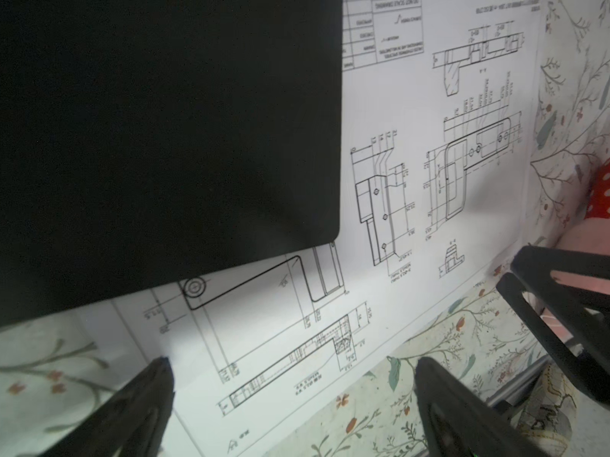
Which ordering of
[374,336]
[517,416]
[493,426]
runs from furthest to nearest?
[517,416], [374,336], [493,426]

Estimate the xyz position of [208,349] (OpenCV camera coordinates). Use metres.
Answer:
(-0.042, 0.049, 0.110)

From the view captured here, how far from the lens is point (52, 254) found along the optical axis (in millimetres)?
75

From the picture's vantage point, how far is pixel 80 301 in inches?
3.19

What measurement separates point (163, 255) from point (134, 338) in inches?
1.26

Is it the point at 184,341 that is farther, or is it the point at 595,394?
the point at 595,394

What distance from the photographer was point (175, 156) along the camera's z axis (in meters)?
0.085

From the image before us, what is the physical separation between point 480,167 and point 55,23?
217 mm

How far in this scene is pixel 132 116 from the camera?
0.251ft

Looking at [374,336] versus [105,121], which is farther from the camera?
[374,336]

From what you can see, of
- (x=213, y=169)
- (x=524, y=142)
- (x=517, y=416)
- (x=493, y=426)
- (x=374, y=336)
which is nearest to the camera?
(x=493, y=426)

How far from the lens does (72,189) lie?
0.241ft

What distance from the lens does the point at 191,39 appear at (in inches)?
3.13

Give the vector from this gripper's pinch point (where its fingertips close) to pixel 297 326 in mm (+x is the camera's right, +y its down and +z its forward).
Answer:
(0, -3, 37)

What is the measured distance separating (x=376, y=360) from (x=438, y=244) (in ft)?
0.274

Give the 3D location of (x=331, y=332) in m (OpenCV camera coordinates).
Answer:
(0.014, 0.055, 0.144)

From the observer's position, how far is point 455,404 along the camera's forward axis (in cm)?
7.4

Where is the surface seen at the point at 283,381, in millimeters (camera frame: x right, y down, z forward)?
(-12, 75, 135)

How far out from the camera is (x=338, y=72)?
0.107 meters

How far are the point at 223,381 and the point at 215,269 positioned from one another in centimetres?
5.3

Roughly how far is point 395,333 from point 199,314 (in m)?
0.130

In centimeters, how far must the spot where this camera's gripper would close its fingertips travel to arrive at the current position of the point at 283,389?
5.2

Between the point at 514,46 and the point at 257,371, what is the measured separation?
0.780 ft

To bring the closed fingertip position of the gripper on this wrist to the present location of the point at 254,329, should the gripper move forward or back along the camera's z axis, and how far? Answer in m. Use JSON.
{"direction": "forward", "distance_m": 0.024}

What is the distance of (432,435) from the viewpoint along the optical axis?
0.281ft

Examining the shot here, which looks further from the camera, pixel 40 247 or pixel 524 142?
pixel 524 142

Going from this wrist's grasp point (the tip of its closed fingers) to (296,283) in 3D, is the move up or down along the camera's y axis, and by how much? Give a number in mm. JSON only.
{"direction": "up", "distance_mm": 25}
